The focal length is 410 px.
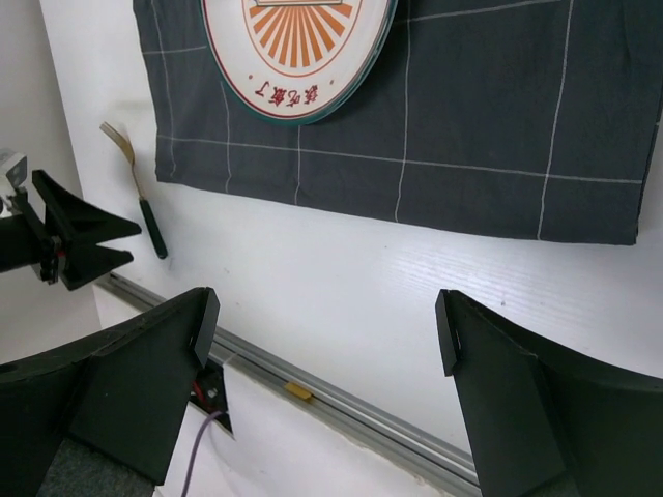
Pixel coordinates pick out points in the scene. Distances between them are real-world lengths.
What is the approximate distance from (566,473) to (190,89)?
444mm

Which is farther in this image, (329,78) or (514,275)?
(329,78)

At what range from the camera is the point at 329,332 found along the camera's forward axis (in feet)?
1.264

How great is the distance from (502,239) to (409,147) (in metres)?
0.087

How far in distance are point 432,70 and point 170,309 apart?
0.216 metres

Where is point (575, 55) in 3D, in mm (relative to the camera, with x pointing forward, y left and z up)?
(203, -118, 96)

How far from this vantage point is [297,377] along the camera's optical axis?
440 mm

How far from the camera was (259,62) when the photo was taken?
33.8 centimetres

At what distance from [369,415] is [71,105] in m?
0.623

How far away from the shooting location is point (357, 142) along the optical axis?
11.98 inches

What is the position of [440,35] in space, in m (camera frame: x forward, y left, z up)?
(0.246, -0.061, 0.128)

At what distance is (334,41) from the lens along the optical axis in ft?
0.955

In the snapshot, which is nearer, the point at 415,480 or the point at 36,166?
the point at 415,480

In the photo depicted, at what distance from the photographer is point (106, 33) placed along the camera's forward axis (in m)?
0.497

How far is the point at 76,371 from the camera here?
77 millimetres

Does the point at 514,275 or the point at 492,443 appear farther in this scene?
the point at 514,275

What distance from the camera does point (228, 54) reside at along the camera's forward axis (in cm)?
34.9

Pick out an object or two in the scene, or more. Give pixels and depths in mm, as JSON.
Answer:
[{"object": "metal rail", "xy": [342, 405], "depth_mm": 408}, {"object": "plate", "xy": [301, 53], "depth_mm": 311}, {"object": "fork", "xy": [143, 202], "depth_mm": 539}]
